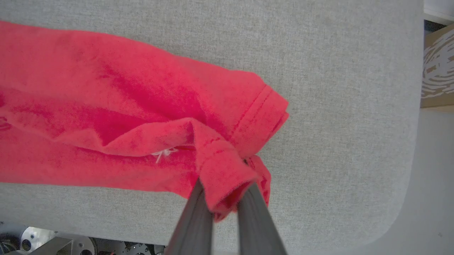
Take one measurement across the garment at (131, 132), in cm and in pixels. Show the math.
Actual size ≈ 12.3 cm
Opposite edges: (122, 188), (148, 44)
Size in the image = √((148 - 122)² + (188 - 44)²) = 146 px
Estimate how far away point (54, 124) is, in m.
0.14
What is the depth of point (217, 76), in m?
0.14
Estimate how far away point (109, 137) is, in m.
0.14
